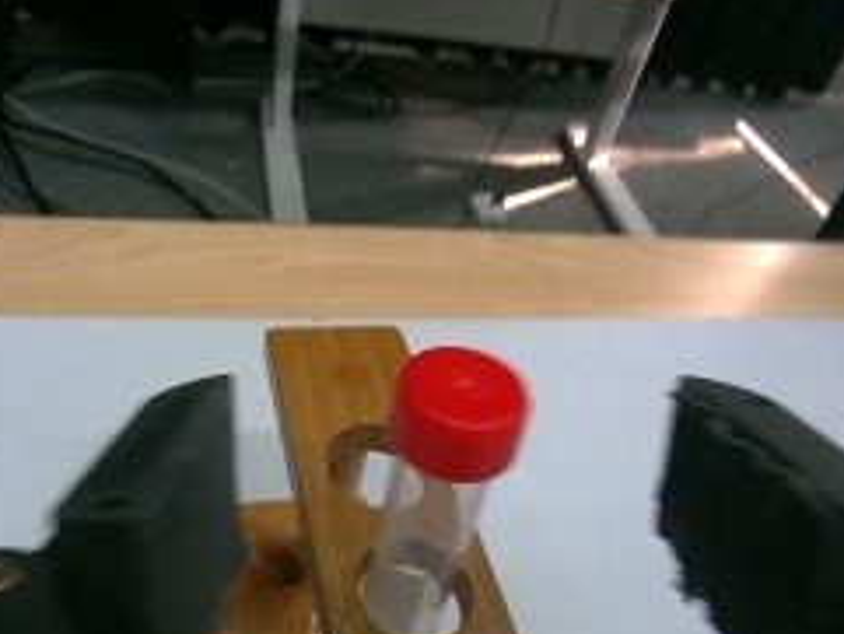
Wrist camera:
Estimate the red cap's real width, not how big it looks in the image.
0.7 inches

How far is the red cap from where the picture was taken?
4.3 inches

